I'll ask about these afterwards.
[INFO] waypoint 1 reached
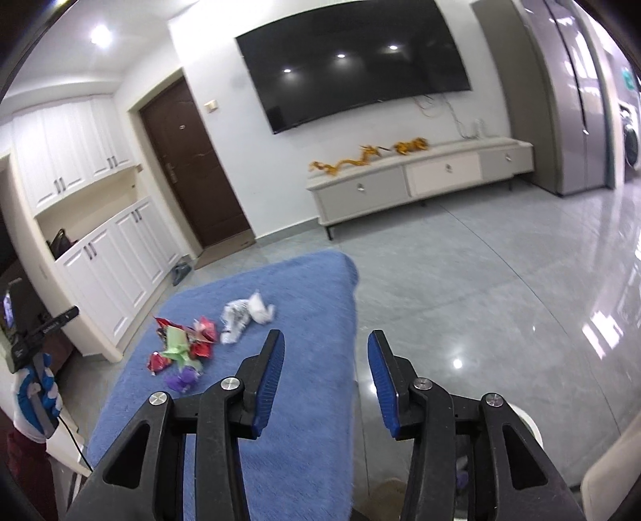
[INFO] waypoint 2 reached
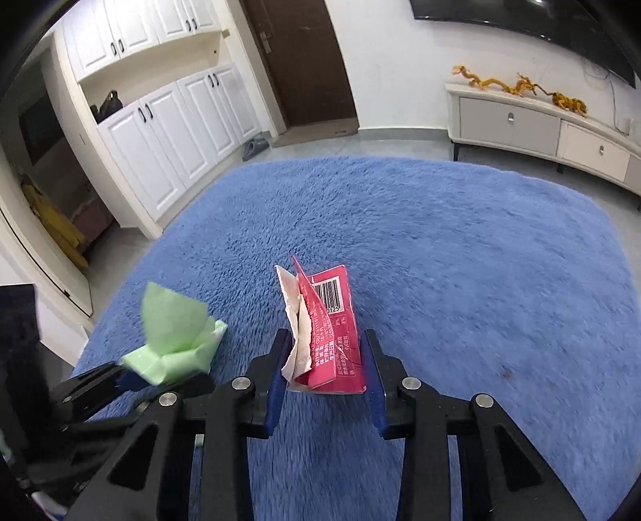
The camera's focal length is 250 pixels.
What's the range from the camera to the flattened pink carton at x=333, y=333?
10.9 cm.
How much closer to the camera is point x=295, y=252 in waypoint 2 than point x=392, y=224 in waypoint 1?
141.9 cm.
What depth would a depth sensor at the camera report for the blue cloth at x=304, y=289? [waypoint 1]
48.4 cm.
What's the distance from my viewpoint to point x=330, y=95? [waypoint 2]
183.9 cm.
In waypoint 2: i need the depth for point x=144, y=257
30.7 cm.
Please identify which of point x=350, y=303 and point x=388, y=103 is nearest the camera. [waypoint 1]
Point x=350, y=303.
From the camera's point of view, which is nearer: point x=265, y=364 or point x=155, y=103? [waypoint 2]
Point x=265, y=364.
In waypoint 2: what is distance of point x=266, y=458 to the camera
10.9 cm.
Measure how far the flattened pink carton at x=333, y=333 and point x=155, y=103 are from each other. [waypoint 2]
197.1 cm.
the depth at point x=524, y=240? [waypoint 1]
101.4 cm.
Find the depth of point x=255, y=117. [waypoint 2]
203.6 cm.
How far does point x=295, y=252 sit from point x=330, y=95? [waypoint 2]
229.0 cm.
